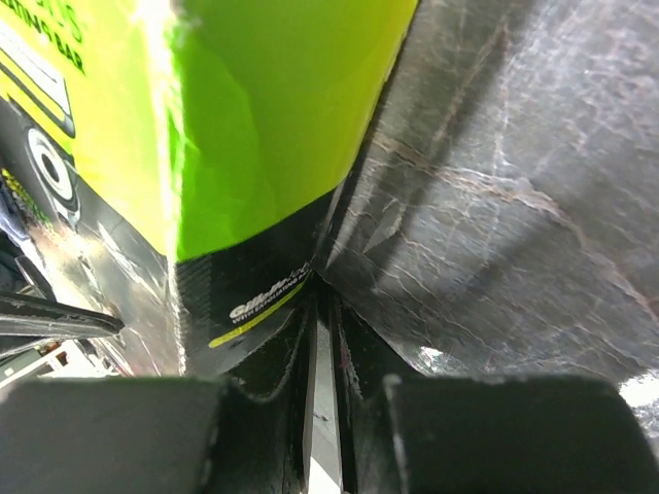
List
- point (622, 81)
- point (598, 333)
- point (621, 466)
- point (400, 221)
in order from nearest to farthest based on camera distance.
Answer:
1. point (621, 466)
2. point (622, 81)
3. point (598, 333)
4. point (400, 221)

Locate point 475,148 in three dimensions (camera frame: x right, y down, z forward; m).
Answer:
(0.030, -0.020, 0.082)

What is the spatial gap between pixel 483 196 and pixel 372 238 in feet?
0.121

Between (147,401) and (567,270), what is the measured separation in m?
0.080

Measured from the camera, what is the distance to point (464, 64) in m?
0.075

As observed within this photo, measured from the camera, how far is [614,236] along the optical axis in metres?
0.072

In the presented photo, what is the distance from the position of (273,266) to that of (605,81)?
0.228ft

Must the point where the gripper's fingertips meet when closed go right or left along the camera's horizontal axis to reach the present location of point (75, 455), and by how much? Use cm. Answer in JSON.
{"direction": "left", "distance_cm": 1.7}

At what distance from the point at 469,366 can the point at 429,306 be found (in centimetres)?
2.1

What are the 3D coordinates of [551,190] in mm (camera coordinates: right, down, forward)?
(42, -11, 75)

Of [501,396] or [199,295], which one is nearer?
[501,396]

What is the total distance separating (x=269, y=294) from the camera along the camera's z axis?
0.100 metres

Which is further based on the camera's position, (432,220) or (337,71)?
(432,220)

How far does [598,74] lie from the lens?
0.204 ft

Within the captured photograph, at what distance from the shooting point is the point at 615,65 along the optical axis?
6.0cm

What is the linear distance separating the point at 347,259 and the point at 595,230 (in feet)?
0.229

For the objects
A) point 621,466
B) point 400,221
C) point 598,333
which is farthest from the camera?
point 400,221

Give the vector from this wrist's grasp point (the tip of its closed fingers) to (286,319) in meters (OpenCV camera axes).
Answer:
(-0.010, 0.000, -0.029)

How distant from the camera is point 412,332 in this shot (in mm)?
124

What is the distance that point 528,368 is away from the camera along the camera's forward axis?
100 millimetres

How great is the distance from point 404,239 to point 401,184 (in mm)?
16

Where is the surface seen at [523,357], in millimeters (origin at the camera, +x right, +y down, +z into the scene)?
(49, 27, 99)

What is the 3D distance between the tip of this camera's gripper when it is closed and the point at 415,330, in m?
0.039

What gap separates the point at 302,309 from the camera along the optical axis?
12.8cm

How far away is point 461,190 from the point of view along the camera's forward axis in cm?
8.8

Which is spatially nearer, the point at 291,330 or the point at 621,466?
the point at 621,466
